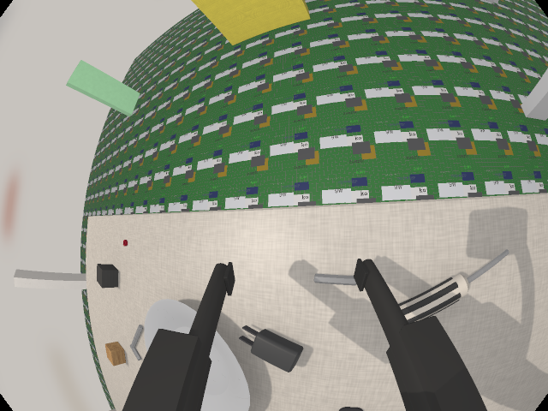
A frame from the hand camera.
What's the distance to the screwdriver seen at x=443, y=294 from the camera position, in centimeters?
9.7cm.
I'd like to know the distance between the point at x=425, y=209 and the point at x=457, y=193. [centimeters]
97.9cm.
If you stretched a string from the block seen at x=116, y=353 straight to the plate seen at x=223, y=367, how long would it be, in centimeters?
29.5cm.
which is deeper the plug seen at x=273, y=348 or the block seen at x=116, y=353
The block.
